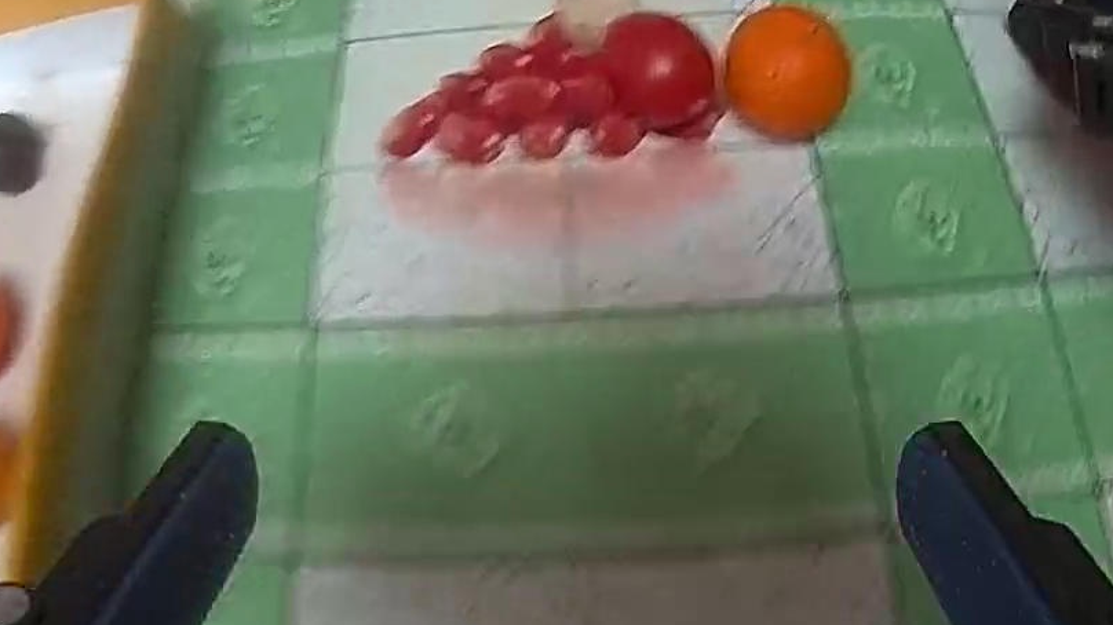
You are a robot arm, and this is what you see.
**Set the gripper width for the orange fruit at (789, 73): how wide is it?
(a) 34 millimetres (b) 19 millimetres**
(a) 34 millimetres

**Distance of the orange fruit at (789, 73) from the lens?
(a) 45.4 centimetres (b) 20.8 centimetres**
(b) 20.8 centimetres

